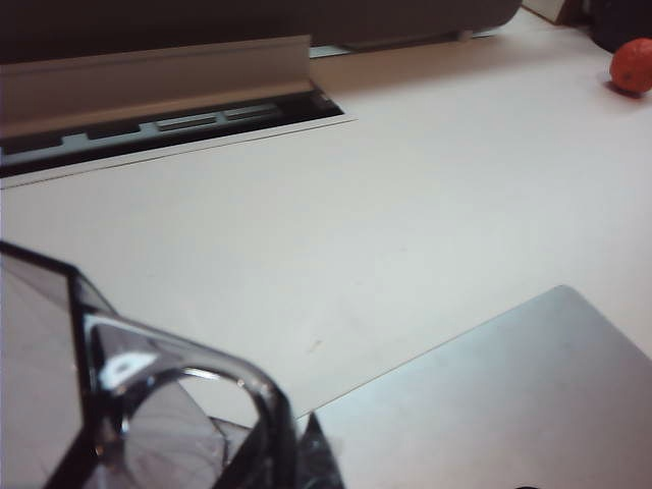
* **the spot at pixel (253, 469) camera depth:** 8.1 cm.
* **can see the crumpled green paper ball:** No.
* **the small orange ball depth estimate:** 71.4 cm.
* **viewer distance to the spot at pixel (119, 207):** 41.3 cm.
